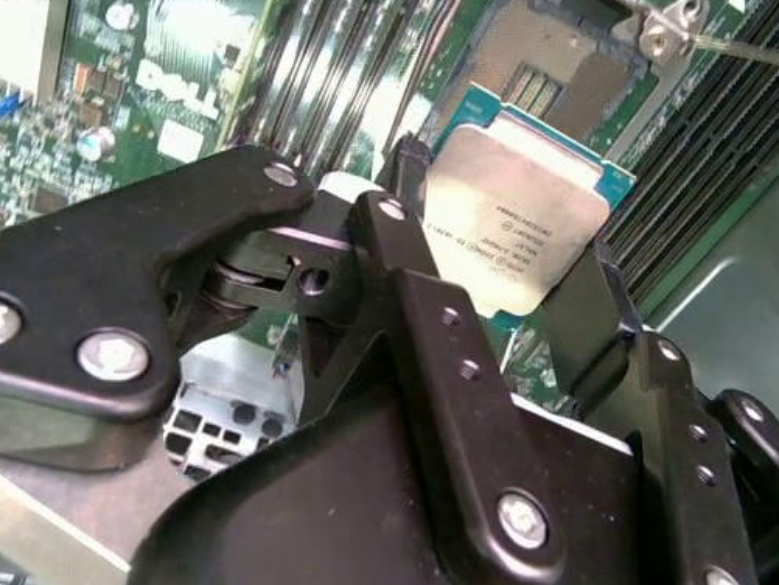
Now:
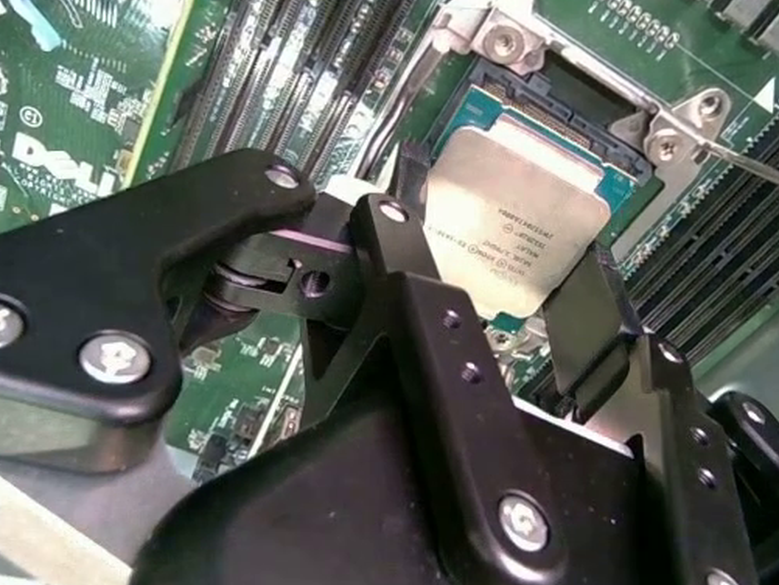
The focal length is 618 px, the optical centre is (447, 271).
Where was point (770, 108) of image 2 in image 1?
[742, 8]
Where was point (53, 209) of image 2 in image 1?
[166, 126]
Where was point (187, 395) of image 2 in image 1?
hidden
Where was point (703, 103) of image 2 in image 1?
[687, 6]
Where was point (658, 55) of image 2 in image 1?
out of view
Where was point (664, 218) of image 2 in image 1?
[661, 110]
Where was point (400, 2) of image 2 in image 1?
out of view
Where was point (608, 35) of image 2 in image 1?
out of view
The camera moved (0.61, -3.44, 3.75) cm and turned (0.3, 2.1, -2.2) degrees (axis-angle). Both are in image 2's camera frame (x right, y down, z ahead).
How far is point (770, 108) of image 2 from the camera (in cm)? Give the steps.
Match in image 1: (742, 8)
Lens distortion: small
Without the rotation = (742, 8) rotated by (-0.3, -2.1, 2.2) degrees = (724, 27)
Disparity in y = 27 - 108 = -81 px
Pixels from centre = 27 - 271 = -244 px
Depth = (focal length × move down - pixels from centre × move ahead) / disparity = (618 × (-3.44) - (-244) × 3.75) / (-81) = (-2125.92 - (-915)) / (-81) = -1210.92 / (-81) = 14.9 cm
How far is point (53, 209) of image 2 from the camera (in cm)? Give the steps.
Match in image 1: (166, 126)
Lens distortion: small
Without the rotation = (166, 126) rotated by (-0.3, -2.1, 2.2) degrees = (144, 116)
Disparity in y = 116 - 209 = -93 px
Pixels from centre = 116 - 271 = -155 px
Depth = (focal length × move down - pixels from centre × move ahead) / disparity = (618 × (-3.44) - (-155) × 3.75) / (-93) = (-2125.92 - (-581.25)) / (-93) = -1544.67 / (-93) = 16.6 cm
